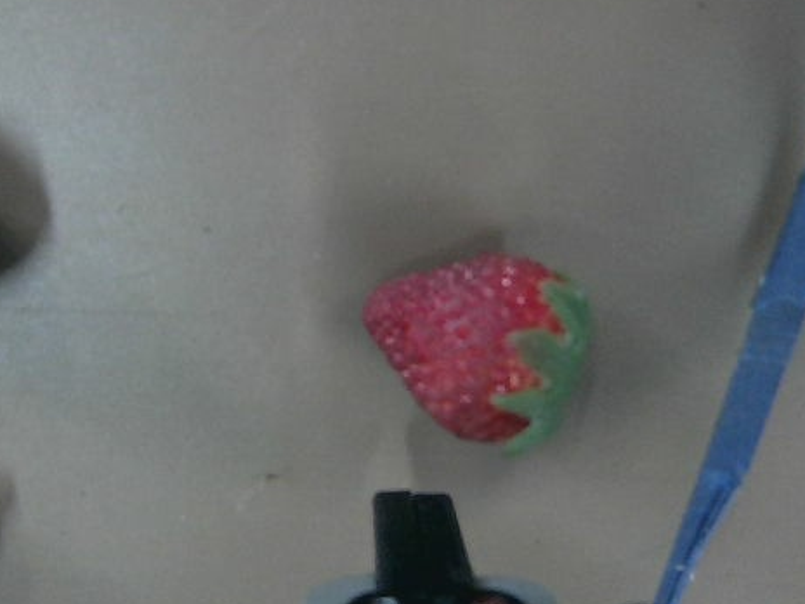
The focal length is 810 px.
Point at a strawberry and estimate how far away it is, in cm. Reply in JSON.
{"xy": [481, 334], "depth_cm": 12.9}
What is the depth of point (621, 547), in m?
0.173
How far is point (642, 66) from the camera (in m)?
0.129
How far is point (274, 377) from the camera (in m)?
0.153
